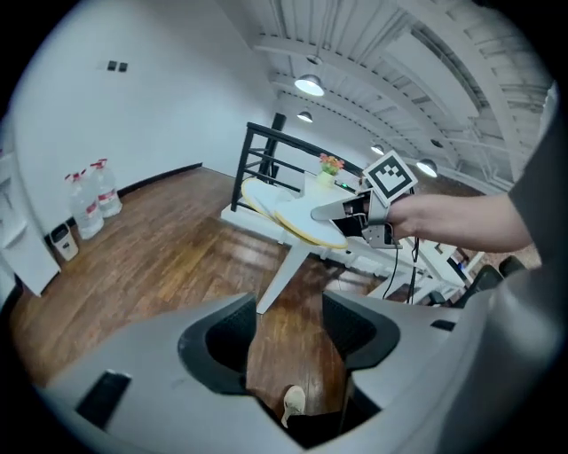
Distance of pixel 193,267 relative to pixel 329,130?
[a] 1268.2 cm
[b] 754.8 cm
b

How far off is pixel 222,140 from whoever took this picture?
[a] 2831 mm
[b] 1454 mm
a

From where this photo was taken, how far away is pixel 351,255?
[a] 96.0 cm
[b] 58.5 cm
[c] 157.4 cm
c

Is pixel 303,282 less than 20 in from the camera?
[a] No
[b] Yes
a

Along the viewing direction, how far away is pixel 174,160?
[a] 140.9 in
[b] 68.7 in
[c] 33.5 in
b

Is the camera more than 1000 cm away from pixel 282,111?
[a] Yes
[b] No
b

